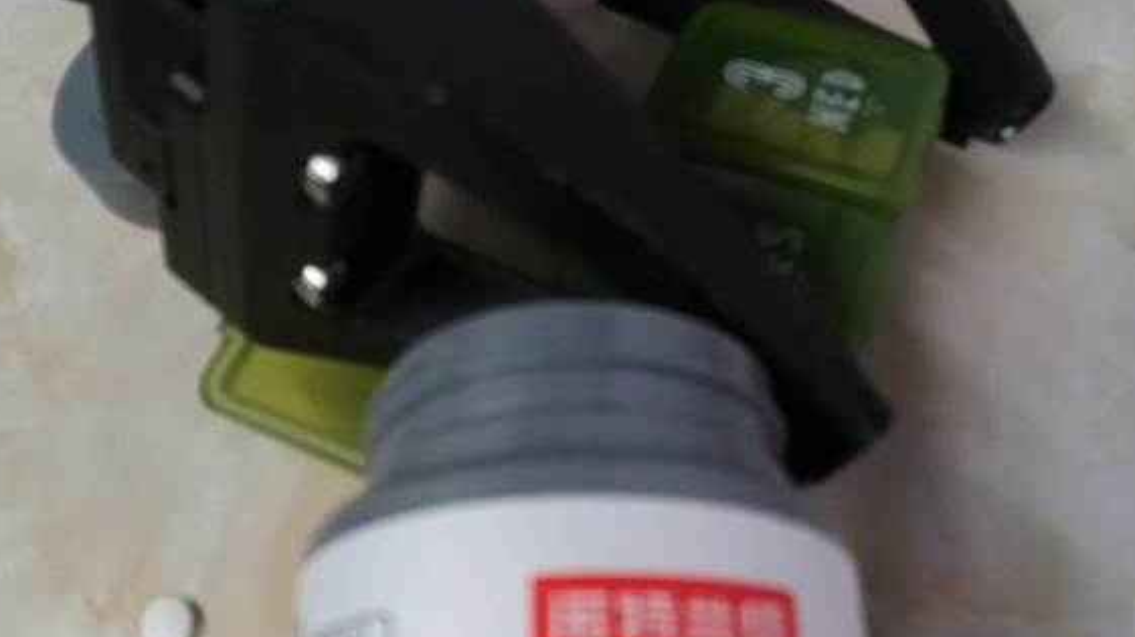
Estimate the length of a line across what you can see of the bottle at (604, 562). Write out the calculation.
Real size: about 4.4 cm
Opposite edges: (306, 562), (852, 562)
Size in the image = 852 - 306 = 546 px
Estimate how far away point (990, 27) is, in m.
0.143
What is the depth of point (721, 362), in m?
0.091
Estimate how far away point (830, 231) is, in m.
0.138
